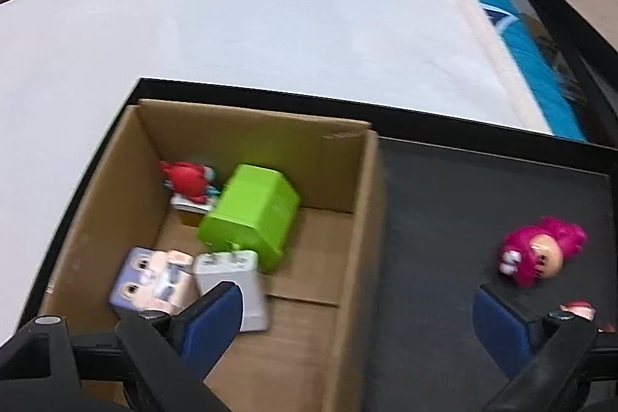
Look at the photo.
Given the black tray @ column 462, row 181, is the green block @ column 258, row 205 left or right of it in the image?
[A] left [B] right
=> A
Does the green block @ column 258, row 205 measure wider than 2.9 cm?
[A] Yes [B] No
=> A
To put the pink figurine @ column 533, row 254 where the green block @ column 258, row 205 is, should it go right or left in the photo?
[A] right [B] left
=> B
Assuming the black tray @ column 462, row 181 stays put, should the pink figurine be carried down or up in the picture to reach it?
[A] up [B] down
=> A
